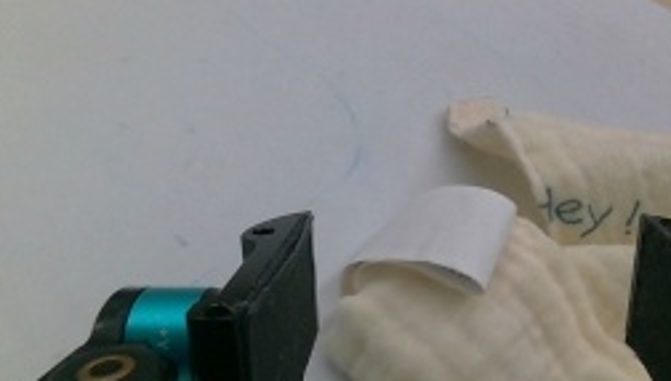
- I'd like the distance from the camera to the point at (x=123, y=94). (in metres) Number only.
= 0.185
- What's the camera's distance to the small white label located at (x=440, y=233)? (in metres) Number only.
= 0.120
- Which one's further back, the point at (x=440, y=273) or the point at (x=6, y=307)?
= point at (x=6, y=307)
